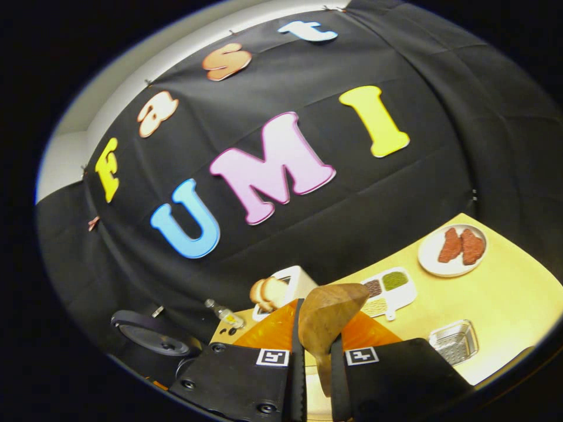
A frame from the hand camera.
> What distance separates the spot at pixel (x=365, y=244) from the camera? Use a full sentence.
The spot at pixel (x=365, y=244) has a depth from the camera of 65.3 cm.
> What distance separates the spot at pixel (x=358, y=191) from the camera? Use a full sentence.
The spot at pixel (x=358, y=191) has a depth from the camera of 61.0 cm.
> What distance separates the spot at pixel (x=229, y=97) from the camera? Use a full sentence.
The spot at pixel (x=229, y=97) has a depth from the camera of 57.4 cm.
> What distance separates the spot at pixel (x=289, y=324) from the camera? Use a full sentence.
The spot at pixel (x=289, y=324) has a depth from the camera of 9.2 cm.
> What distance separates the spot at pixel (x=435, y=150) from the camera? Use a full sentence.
The spot at pixel (x=435, y=150) has a depth from the camera of 53.4 cm.
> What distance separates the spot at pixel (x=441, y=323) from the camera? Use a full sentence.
The spot at pixel (x=441, y=323) has a depth from the camera of 20.8 cm.
